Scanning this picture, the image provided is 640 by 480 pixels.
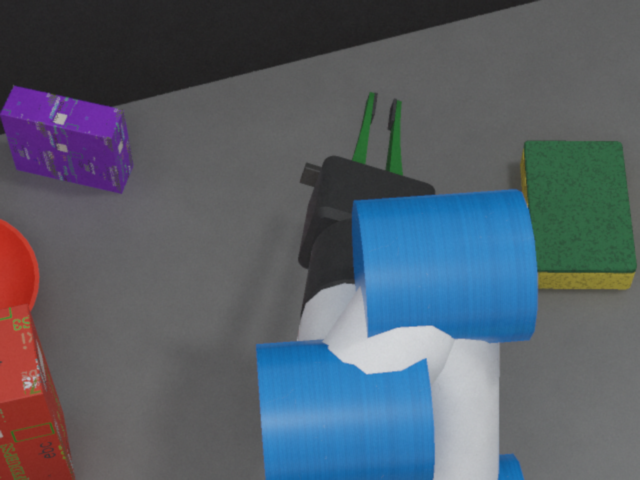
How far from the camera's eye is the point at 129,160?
1.143m

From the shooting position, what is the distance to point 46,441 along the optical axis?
93.6 centimetres

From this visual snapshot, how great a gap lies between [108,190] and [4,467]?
267mm

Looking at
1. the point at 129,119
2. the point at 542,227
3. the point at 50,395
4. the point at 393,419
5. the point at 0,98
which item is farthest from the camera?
the point at 0,98

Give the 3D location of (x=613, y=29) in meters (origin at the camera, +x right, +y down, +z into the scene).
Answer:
(0.239, -0.171, 1.231)

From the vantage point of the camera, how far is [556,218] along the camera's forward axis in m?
1.098

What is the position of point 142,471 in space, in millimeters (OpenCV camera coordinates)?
(-120, 157, 1024)

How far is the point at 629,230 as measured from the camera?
109.2cm

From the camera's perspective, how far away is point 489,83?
1.201 metres

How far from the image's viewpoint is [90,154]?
3.638ft

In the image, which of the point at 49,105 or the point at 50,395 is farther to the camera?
the point at 49,105

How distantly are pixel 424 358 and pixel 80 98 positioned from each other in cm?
73.4

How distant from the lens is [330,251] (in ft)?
2.769

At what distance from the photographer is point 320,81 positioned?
1202mm

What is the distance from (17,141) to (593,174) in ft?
1.401

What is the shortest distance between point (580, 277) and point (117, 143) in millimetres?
348

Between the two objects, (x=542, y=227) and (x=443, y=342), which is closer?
(x=443, y=342)

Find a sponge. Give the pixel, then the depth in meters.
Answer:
(579,214), 1.100 meters
